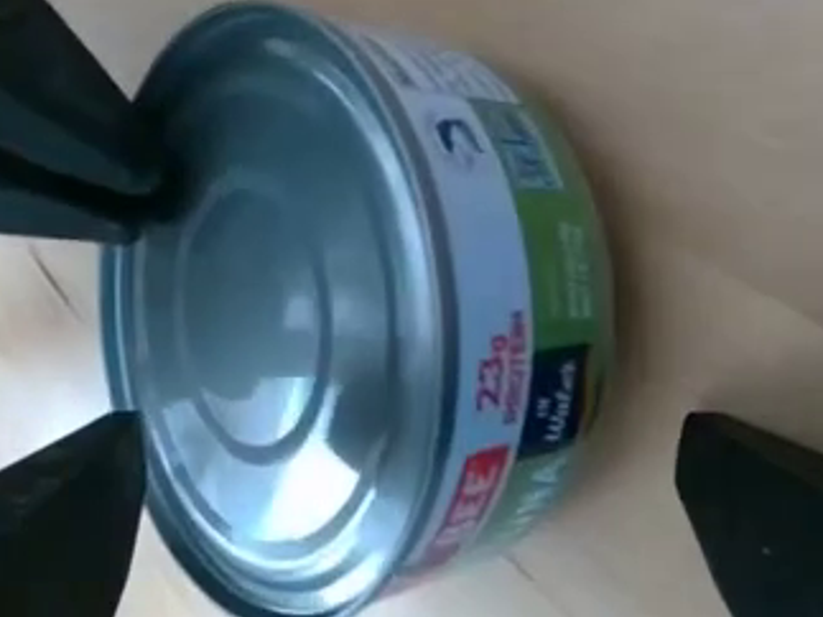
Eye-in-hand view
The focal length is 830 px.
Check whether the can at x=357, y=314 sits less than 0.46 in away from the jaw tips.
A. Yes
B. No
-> B
